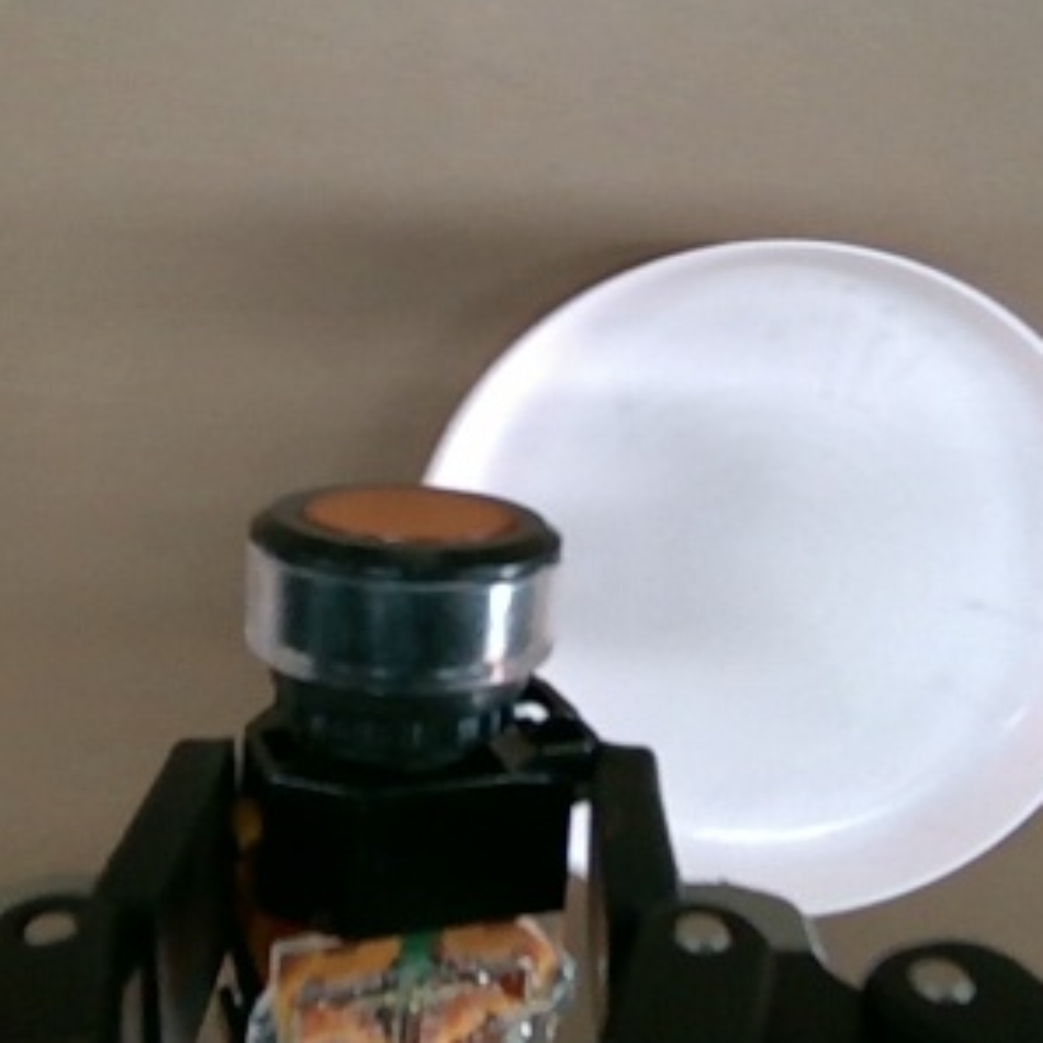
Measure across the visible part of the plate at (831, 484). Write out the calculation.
Physical span ≈ 18.0 cm
Opposite edges: (639, 267), (1012, 827)
Span in pixels = √((1012 - 639)² + (827 - 267)²) = 673 px
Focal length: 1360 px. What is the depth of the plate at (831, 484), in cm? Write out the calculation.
Distance from the camera = focal length · physical span / span in pixels = 1360 · 18.0 / 673 = 36.4 cm
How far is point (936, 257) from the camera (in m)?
0.345
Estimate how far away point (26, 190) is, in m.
0.351
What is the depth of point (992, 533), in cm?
35.4
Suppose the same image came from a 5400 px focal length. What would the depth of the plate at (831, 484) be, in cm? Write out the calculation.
Distance from the camera = focal length · physical span / span in pixels = 5400 · 18.0 / 673 = 144.4 cm
